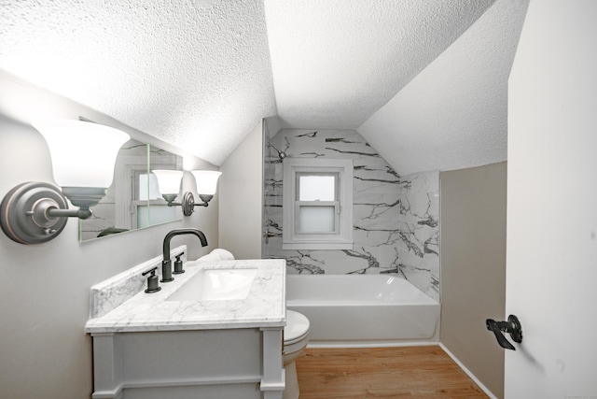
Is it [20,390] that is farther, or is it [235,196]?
[235,196]

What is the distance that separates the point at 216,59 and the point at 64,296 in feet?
3.50

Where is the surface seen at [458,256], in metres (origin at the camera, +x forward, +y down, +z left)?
(2.30, 0.47, -1.33)

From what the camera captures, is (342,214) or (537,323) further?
(342,214)

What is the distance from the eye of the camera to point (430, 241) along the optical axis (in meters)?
2.73

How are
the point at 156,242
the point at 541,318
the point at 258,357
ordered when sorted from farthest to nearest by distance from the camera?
the point at 156,242 > the point at 258,357 > the point at 541,318

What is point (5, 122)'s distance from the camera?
668 mm

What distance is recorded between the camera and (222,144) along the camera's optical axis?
2.23 metres

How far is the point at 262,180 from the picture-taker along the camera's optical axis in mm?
2568

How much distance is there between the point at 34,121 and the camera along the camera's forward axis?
25.6 inches

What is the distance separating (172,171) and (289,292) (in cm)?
221

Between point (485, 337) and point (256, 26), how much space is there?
7.94ft

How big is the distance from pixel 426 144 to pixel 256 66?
5.30ft

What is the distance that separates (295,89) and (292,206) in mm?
1607

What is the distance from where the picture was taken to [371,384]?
6.71 ft

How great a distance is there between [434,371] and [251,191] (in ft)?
6.94

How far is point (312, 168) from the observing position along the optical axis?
344 cm

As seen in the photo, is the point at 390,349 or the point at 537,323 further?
the point at 390,349

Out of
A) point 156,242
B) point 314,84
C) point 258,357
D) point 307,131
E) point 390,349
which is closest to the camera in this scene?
point 258,357

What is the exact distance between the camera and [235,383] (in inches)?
40.2

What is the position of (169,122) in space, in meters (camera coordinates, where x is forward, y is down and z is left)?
(1.42, -0.39, 0.66)

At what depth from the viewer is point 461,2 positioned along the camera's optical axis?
1.15 meters

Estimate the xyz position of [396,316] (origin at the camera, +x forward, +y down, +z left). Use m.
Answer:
(2.53, 1.06, -0.90)
